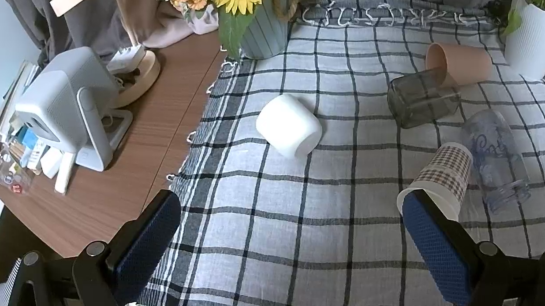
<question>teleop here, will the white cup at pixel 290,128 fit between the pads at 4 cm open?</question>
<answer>No</answer>
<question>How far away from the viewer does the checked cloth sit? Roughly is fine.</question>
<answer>About 27 cm</answer>
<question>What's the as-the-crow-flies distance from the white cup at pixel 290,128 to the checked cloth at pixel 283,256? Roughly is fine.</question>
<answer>About 15 cm</answer>
